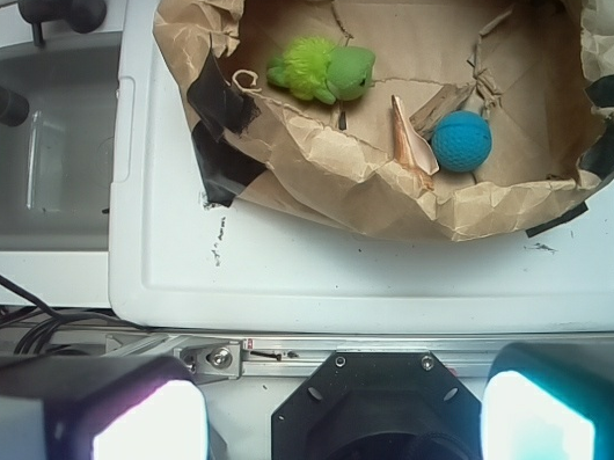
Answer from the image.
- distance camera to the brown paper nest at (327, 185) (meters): 0.18
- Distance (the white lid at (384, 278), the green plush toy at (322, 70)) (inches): 6
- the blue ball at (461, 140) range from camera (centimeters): 25
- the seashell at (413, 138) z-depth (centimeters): 27
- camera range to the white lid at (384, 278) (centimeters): 28
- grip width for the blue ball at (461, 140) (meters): 0.04
